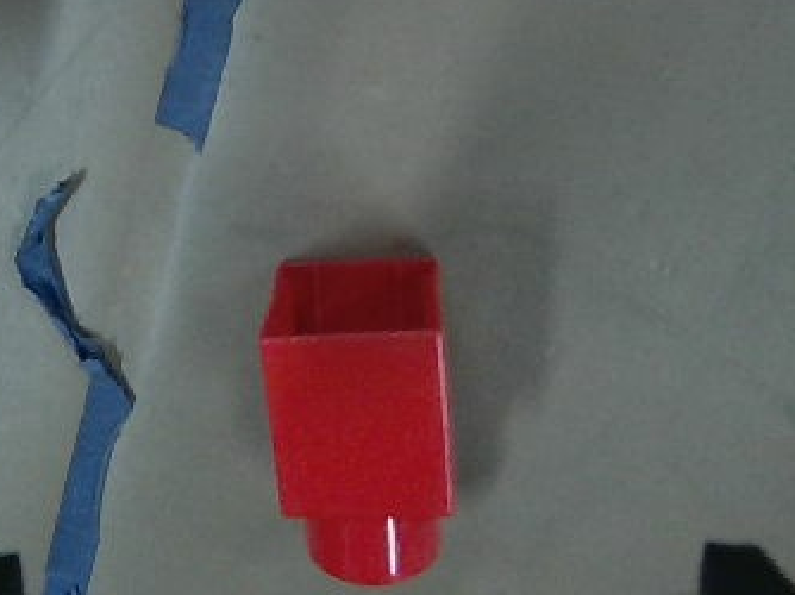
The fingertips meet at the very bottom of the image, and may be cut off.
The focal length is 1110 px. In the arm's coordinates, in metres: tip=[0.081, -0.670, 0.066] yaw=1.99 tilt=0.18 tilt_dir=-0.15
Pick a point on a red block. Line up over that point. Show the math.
Red block: pixel (355, 379)
Spot straight below the gripper: (361, 450)
Gap right in the picture: about -0.001 m
Gap up in the picture: about 0.013 m
Picture right, in the arm's axes = (cos(yaw), sin(yaw)) = (cos(1.99), sin(1.99)) = (-0.407, 0.913)
Picture up, in the arm's axes = (-sin(yaw), cos(yaw)) = (-0.913, -0.407)
Move = gap right * picture right + gap up * picture up = -0.001 * (-0.407, 0.913) + 0.013 * (-0.913, -0.407) = (-0.011, -0.006) m
New position = tip + move = (0.081, -0.670) + (-0.011, -0.006) = (0.070, -0.676) m
Length of the move = sqrt((-0.011)^2 + (-0.006)^2) = 0.013 m
Lined up to begin with (within 0.02 m)? 0.013 < 0.02, so yes
